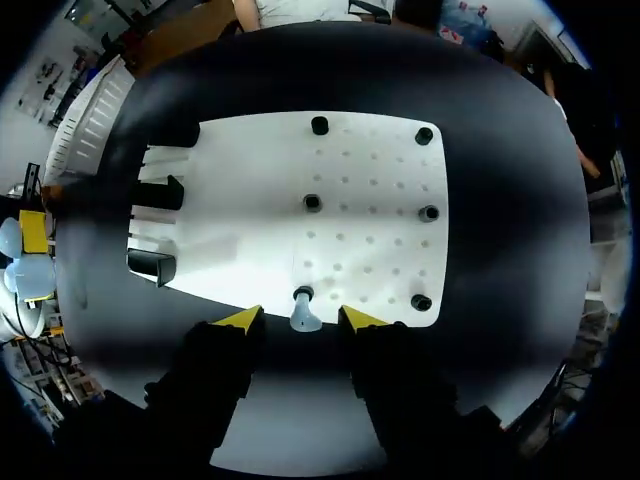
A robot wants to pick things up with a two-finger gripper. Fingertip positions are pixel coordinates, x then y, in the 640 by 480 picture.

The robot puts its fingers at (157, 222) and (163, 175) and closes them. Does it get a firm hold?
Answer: Yes

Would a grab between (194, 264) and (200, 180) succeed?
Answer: No

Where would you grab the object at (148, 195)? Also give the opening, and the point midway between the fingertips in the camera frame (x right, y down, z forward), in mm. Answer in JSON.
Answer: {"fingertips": [[163, 230], [166, 168]], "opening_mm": 60, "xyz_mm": [-131, -32, 158]}

